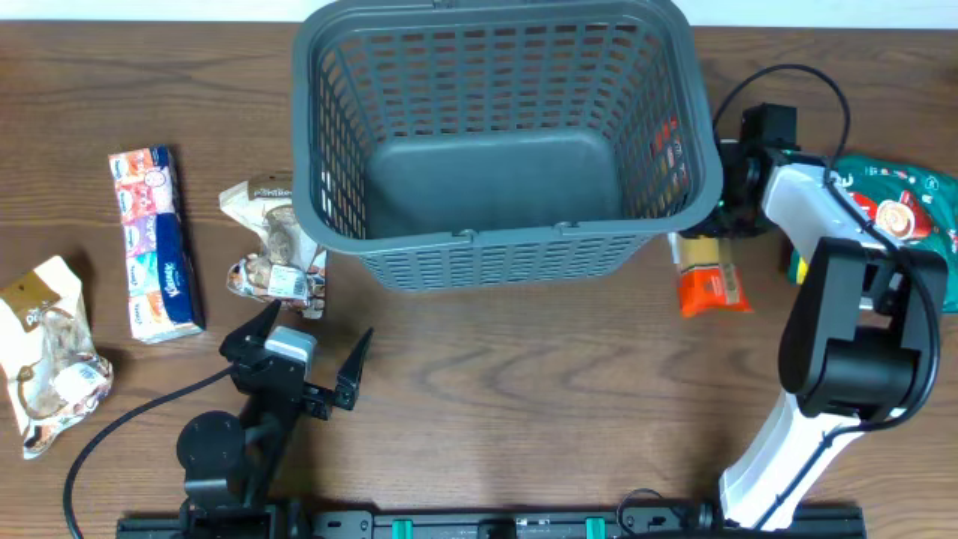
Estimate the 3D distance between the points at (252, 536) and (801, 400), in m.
0.481
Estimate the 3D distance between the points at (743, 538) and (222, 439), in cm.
50.8
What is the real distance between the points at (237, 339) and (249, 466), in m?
0.143
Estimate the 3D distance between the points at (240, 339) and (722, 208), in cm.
57.6
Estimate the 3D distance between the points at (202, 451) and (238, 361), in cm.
12.2
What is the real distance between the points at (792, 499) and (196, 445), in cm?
53.8
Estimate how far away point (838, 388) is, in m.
0.519
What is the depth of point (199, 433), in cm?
58.3
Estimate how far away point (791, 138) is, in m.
0.763
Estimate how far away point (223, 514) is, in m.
0.625
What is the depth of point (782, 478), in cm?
61.3
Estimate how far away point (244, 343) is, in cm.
69.4
